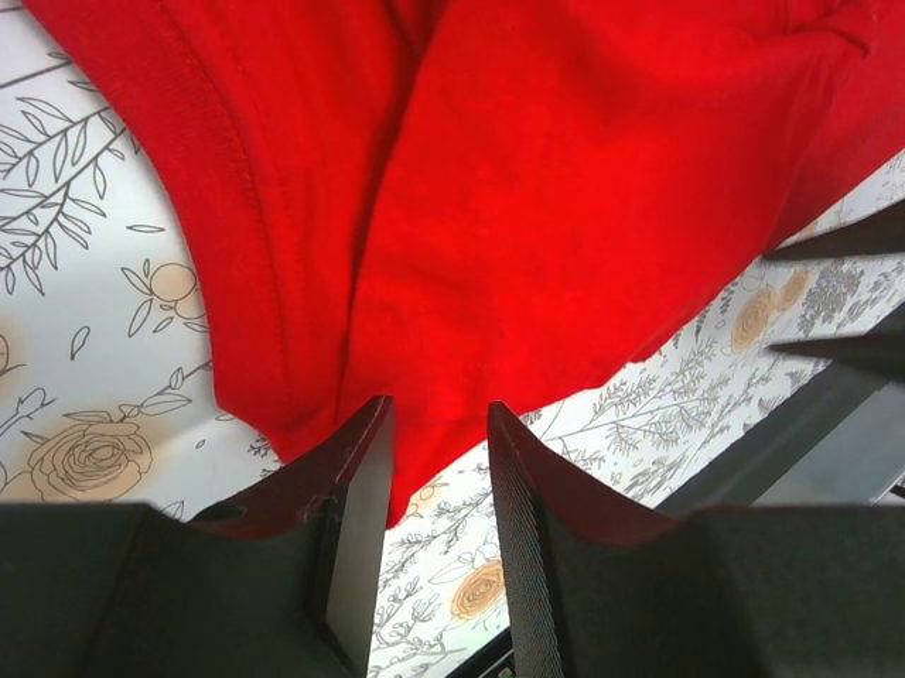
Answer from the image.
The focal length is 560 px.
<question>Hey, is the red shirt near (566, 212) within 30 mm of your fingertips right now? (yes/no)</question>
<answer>No</answer>
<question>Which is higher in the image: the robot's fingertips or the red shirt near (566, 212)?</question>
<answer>The red shirt near (566, 212)</answer>
